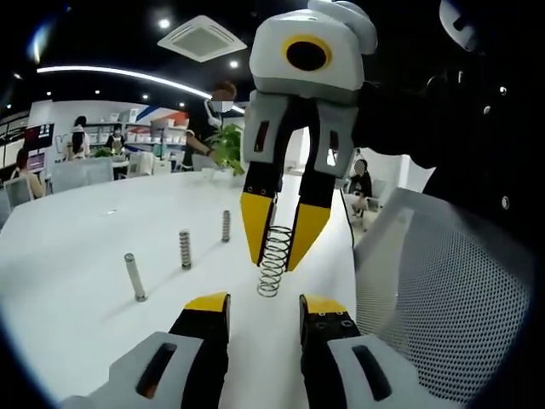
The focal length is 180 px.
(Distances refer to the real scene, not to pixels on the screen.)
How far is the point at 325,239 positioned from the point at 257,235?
1.009ft

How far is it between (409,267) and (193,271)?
30.1cm

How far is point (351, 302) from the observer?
198mm

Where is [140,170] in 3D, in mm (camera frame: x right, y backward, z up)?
(-2042, -2291, 633)

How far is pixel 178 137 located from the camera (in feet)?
13.018

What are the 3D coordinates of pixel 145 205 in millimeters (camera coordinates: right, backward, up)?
(-374, -452, 15)

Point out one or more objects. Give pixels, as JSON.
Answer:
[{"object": "spring", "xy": [274, 260]}]

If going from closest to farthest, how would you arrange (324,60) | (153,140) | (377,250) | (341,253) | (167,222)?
(324,60)
(377,250)
(341,253)
(167,222)
(153,140)

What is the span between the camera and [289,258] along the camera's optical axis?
0.114 meters

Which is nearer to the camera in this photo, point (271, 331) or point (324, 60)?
point (324, 60)

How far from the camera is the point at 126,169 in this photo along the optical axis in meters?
2.301

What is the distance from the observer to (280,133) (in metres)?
0.121

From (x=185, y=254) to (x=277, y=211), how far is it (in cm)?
36.3

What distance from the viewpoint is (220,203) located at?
569 mm

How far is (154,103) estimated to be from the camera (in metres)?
3.454

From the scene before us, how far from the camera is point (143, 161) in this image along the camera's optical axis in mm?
2299

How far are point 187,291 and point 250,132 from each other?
7.39 inches

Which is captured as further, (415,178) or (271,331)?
(415,178)
